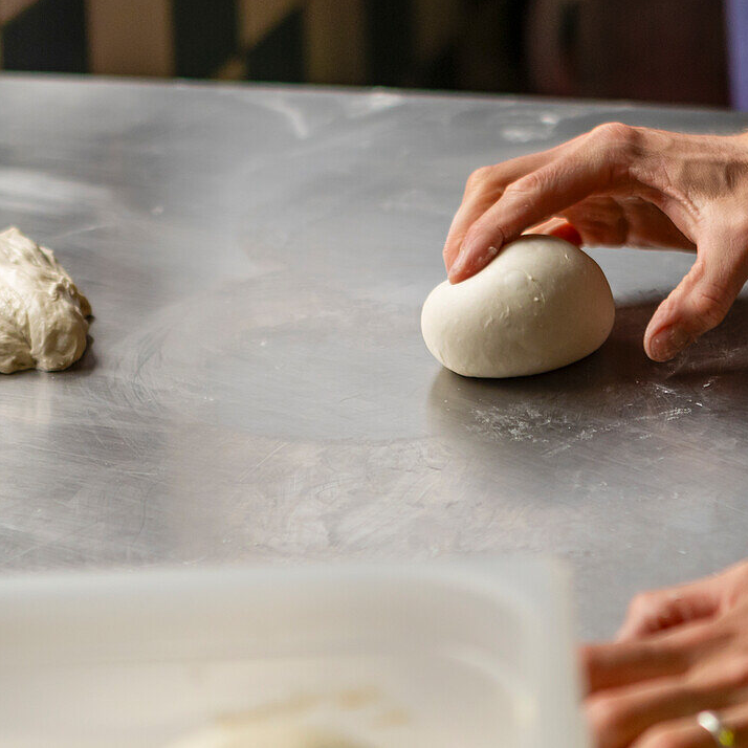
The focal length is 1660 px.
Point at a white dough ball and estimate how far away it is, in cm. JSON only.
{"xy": [521, 312], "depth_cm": 80.2}
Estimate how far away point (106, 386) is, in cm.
82.2
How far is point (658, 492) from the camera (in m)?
0.74
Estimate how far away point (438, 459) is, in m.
0.77
